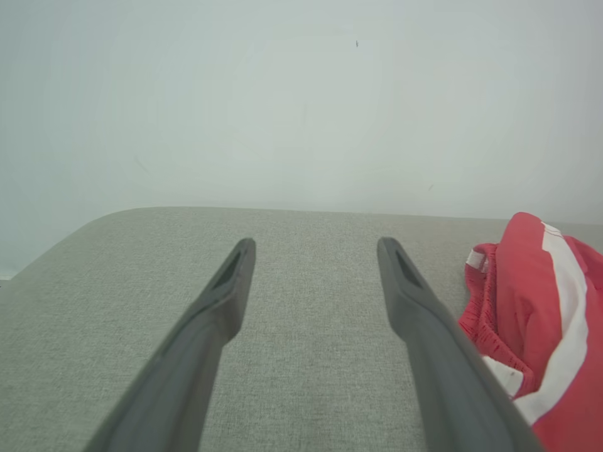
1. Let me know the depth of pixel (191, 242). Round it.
38 cm
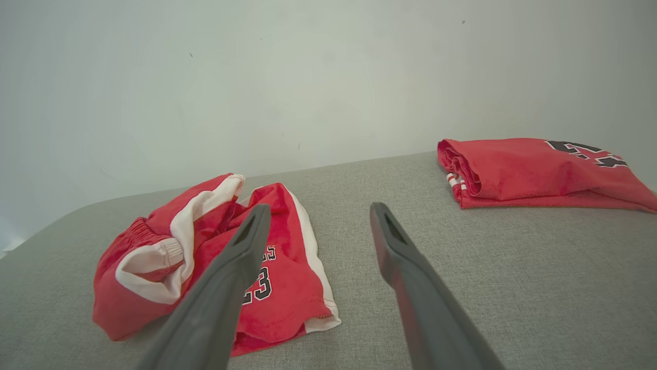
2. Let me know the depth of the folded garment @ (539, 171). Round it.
28 cm
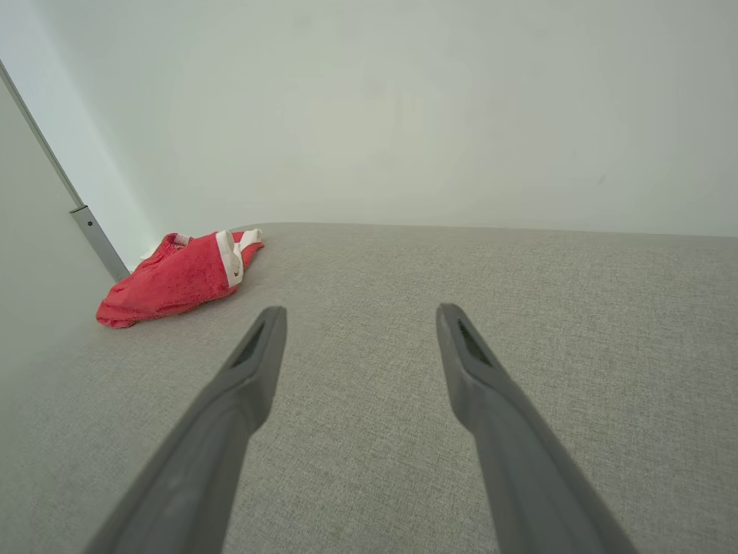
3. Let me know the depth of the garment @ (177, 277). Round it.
35 cm
